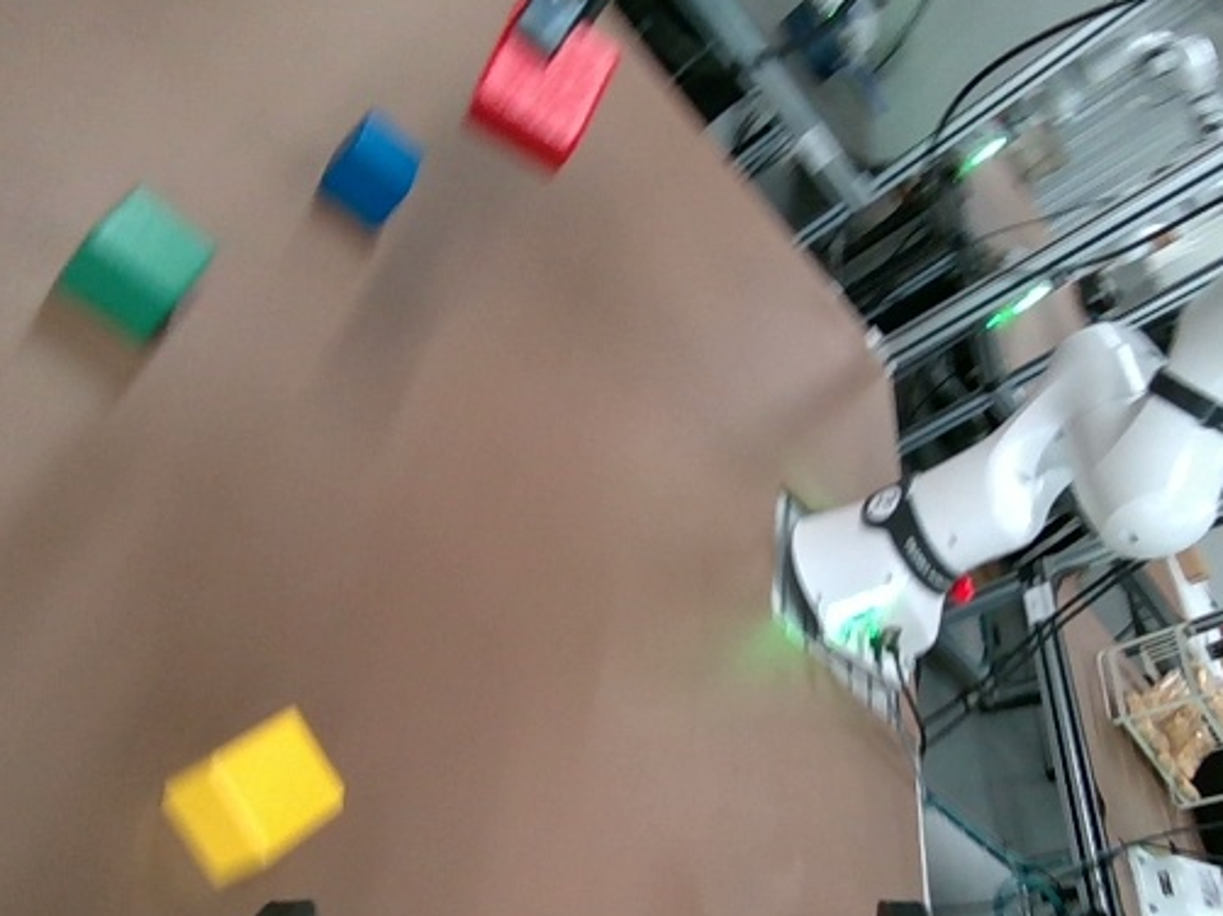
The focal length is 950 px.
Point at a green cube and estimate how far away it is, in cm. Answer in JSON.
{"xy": [142, 259], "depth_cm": 50.5}
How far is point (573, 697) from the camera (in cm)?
67.7
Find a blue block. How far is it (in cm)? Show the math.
Location: (369, 176)
Edge pixels: (344, 206), (402, 134)
Span in the image = √((402 − 344)² + (206 − 134)²) = 92 px
Actual span ≈ 6.9 cm
Depth = focal length × actual span / span in the image = 950 × 6.9 / 92 = 71.2 cm
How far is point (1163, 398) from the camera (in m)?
0.815
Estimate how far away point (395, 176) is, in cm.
69.7
